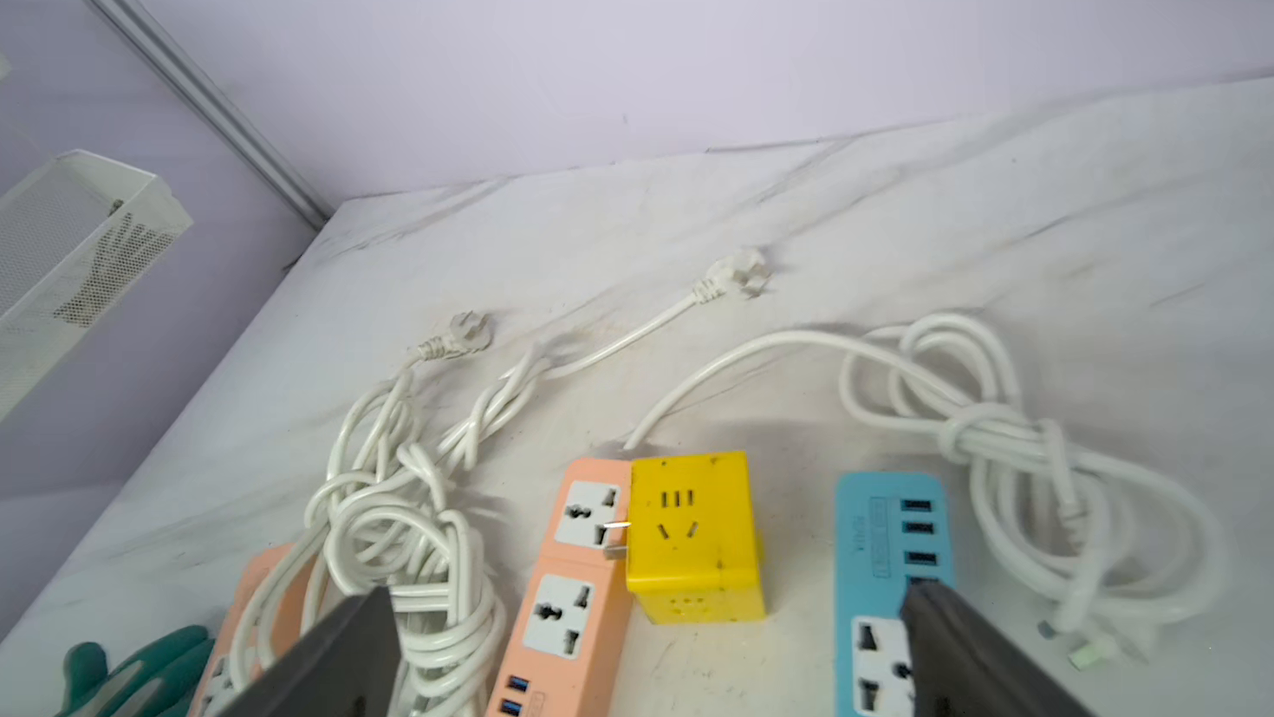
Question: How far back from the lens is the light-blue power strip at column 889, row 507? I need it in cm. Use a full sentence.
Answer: The light-blue power strip at column 889, row 507 is at a depth of 27.2 cm.

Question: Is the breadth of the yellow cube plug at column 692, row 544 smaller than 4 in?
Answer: Yes.

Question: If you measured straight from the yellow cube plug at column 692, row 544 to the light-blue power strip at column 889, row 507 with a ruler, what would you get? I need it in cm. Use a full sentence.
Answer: The distance of the yellow cube plug at column 692, row 544 from the light-blue power strip at column 889, row 507 is about 9.3 cm.

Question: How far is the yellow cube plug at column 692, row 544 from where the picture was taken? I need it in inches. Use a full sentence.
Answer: Measured from the camera, the yellow cube plug at column 692, row 544 is 10.7 in away.

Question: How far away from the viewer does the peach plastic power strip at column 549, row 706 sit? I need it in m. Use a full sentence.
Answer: The z-distance from the camera to the peach plastic power strip at column 549, row 706 is 0.282 m.

